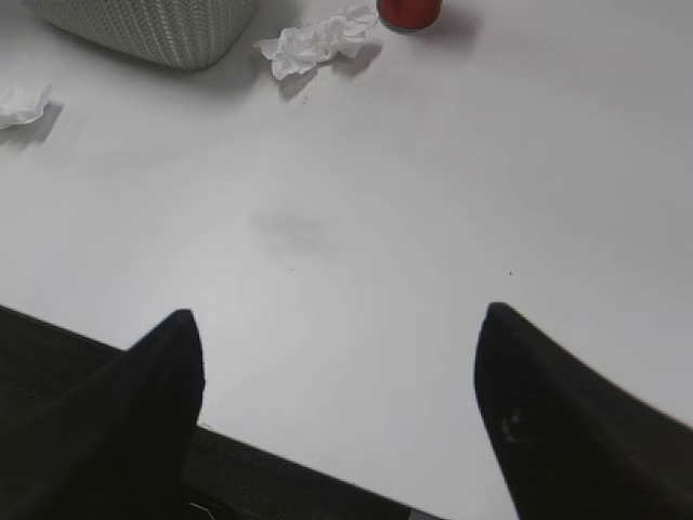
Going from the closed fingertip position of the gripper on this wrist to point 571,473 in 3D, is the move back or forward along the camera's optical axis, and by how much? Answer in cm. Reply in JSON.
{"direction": "back", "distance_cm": 4.2}

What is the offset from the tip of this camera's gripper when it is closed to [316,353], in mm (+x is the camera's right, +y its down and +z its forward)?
(-18, 44, 201)

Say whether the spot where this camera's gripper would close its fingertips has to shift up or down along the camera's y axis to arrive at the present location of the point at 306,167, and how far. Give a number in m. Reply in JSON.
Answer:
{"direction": "up", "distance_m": 0.078}

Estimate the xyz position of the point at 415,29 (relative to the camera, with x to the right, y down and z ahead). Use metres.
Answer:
(0.057, -0.179, 0.455)

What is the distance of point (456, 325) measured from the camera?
33.6cm

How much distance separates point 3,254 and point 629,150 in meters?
0.446

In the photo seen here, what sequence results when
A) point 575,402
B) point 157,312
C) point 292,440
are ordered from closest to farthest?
point 575,402 → point 292,440 → point 157,312

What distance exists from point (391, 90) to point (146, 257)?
224mm

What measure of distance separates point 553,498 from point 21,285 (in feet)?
1.127

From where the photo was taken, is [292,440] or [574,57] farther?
[574,57]

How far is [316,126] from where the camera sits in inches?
15.87

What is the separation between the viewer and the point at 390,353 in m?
0.325

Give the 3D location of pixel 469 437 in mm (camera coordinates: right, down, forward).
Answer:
(69, 113, 305)

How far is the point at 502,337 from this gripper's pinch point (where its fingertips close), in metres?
0.036

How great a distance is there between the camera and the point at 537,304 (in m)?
0.345

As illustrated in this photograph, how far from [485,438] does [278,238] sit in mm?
177

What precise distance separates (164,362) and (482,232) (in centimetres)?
30.1

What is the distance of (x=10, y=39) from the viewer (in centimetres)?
42.6

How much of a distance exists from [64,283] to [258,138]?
162mm

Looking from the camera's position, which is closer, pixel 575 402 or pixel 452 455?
pixel 575 402

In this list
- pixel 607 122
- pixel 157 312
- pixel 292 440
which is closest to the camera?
pixel 292 440

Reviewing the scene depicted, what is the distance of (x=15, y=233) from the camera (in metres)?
0.350

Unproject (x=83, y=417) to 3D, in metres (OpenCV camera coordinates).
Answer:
(-0.038, 0.026, 0.078)

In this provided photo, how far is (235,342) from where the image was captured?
0.323 metres

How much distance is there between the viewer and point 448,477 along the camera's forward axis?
0.967 feet

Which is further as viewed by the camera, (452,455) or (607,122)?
(607,122)

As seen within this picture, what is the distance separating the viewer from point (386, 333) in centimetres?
33.1
